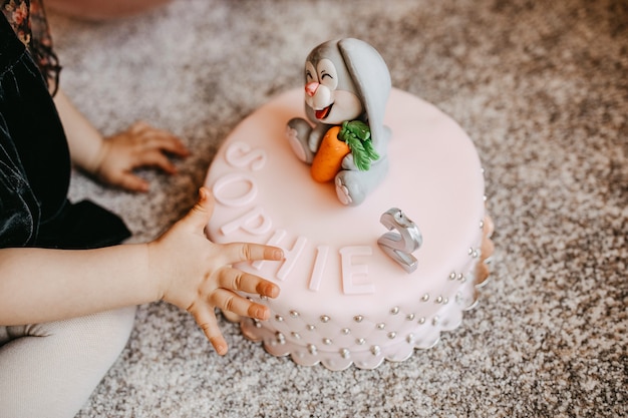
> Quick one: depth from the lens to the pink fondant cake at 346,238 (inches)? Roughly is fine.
I'd estimate 25 in.
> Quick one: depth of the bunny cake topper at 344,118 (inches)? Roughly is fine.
I'd estimate 24 in.
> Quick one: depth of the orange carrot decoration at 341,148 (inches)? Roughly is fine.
I'd estimate 25 in.
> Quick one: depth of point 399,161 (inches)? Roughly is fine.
I'd estimate 26 in.
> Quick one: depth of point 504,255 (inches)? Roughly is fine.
I'd estimate 28 in.
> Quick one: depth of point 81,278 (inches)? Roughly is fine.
I'd estimate 24 in.
